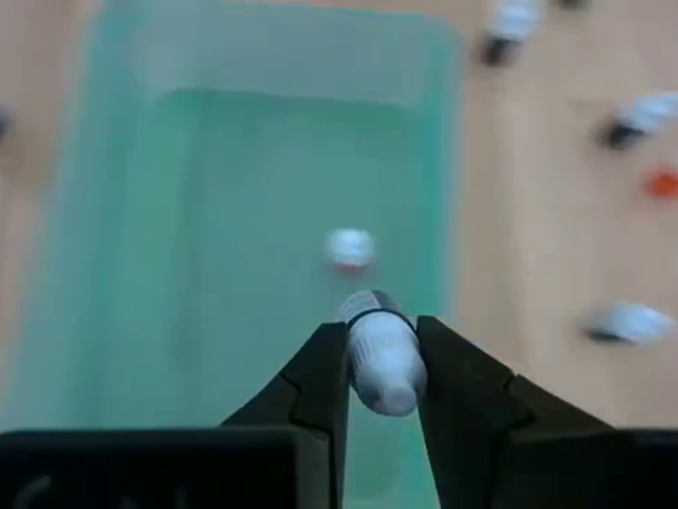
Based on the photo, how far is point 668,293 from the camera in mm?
263

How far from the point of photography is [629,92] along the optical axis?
295 mm

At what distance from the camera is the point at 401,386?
0.083 meters

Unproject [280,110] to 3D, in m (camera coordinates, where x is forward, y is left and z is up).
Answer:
(0.288, 0.037, 0.090)

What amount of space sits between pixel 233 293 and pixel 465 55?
214 mm

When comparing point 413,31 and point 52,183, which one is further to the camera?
point 413,31

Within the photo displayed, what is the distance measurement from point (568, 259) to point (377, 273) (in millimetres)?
113

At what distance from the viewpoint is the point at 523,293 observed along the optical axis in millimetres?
262

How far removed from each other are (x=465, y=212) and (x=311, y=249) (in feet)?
0.310

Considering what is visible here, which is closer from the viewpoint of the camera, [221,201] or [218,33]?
[221,201]

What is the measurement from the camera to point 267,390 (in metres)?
0.069

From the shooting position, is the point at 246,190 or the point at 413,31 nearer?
the point at 246,190

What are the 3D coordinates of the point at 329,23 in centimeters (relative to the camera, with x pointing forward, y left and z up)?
(30.2, 0.6, 15.3)

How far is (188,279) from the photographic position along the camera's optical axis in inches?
10.26

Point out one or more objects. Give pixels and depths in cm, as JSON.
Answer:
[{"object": "small food coloring bottle", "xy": [379, 358], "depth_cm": 8.5}, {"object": "bin floor", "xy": [206, 212], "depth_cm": 27.1}, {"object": "earlier-placed bottle", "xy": [351, 250], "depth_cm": 23.0}]

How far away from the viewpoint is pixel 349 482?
0.235m

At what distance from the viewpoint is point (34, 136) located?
28.1 cm

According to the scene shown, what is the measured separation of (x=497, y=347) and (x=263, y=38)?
0.239 m
